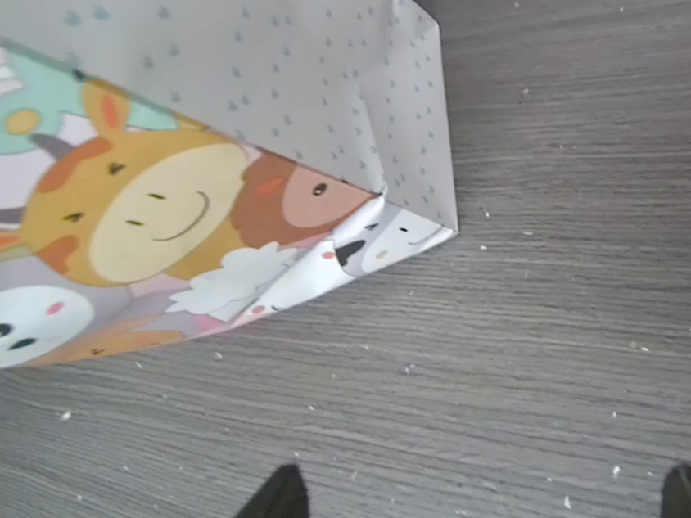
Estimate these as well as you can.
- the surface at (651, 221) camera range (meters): 0.195
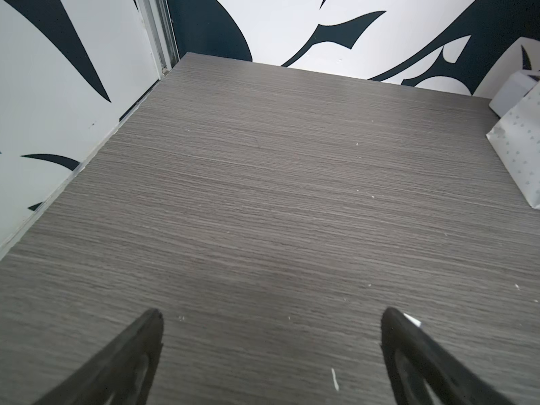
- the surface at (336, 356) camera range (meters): 0.144
